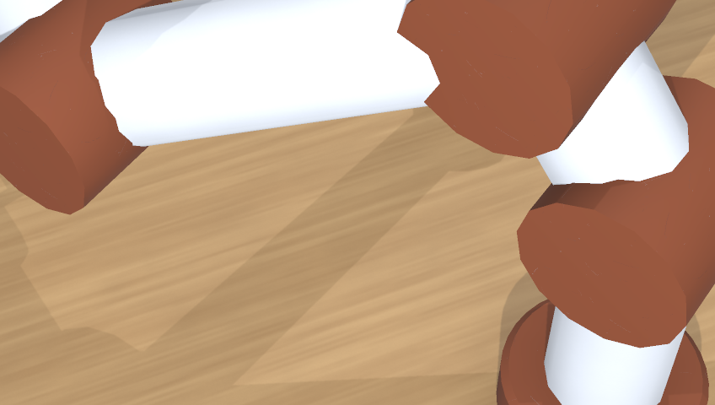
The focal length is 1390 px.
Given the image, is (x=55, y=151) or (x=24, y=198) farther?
(x=24, y=198)

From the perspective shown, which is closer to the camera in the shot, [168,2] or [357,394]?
[168,2]

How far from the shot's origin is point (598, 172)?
0.580m

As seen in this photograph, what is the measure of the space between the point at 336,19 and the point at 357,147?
292mm

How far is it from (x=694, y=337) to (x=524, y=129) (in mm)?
275

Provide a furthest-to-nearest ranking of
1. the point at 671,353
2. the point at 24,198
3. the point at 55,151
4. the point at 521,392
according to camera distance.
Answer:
the point at 24,198, the point at 521,392, the point at 671,353, the point at 55,151

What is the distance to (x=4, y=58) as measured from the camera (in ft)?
2.060

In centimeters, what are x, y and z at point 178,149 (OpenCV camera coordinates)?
(-11.2, -3.3, 87.1)

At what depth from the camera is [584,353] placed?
673mm

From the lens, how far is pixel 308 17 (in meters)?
0.590

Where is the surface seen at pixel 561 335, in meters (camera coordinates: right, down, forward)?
(0.100, 0.065, 0.685)

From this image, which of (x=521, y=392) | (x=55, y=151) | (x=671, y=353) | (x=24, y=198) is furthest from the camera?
(x=24, y=198)

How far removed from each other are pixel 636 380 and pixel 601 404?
28 millimetres

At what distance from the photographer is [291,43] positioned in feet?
1.939

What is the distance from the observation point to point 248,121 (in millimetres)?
621

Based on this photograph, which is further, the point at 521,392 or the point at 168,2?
the point at 521,392

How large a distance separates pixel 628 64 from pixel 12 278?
40.7cm

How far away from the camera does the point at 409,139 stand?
2.874ft

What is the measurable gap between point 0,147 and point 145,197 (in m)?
0.191

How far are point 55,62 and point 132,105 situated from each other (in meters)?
0.040

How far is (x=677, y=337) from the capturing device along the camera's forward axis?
26.22 inches

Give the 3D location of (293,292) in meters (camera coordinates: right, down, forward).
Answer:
(-0.037, 0.052, 0.805)

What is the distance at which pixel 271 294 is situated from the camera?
2.636ft
